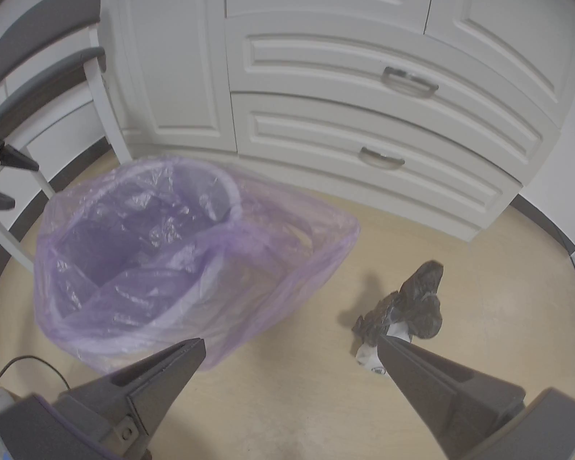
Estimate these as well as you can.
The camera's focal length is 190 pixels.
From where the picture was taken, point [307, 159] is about 49 cm away.
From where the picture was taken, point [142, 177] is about 21 cm away.
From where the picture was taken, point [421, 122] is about 32 cm away.
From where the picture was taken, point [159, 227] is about 24 cm away.
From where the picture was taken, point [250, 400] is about 23 cm away.
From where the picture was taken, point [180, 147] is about 60 cm away.
